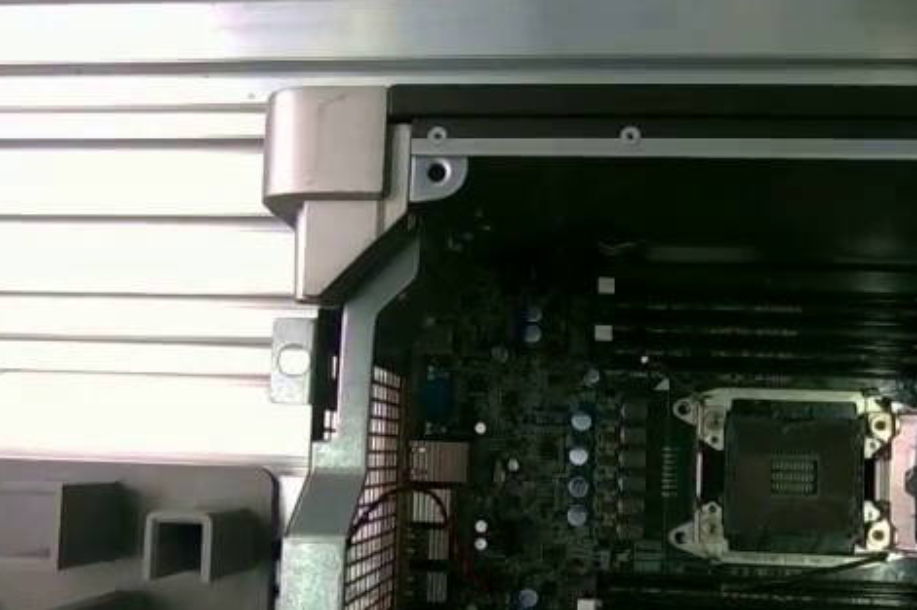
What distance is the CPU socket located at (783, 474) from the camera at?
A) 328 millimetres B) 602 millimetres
A)
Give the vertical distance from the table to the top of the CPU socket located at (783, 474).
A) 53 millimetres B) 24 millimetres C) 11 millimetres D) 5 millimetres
B)
